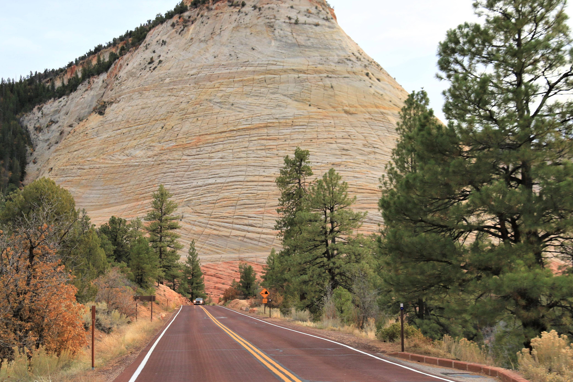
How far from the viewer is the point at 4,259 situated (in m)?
9.67

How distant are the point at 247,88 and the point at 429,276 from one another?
66.6 meters

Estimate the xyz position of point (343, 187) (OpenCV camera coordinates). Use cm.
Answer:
(344, -20, 3002)

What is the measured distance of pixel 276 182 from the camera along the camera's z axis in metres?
41.1

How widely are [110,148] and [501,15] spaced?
6836 centimetres

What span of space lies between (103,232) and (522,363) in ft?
128

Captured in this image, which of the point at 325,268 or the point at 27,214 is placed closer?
the point at 27,214

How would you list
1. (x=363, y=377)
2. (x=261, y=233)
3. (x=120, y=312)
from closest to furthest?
(x=363, y=377)
(x=120, y=312)
(x=261, y=233)

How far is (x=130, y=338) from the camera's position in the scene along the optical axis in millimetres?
16677

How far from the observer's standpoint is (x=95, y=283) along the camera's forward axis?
76.6ft

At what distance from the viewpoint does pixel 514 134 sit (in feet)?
45.4

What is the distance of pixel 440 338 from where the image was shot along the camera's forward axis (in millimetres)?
19372

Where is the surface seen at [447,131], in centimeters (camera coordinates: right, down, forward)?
(476, -176, 1479)

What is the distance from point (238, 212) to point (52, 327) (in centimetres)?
4840

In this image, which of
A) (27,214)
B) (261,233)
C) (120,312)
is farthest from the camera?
(261,233)

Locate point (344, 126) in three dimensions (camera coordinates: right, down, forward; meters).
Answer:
(8.23, -9.18, 70.48)

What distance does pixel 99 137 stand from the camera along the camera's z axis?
77.8 metres

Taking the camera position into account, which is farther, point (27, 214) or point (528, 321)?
point (27, 214)

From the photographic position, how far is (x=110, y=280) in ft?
83.5

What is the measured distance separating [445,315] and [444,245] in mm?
2097

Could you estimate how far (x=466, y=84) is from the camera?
14.6 m

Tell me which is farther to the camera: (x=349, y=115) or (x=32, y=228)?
(x=349, y=115)

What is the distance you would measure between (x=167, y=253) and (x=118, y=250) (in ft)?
37.8
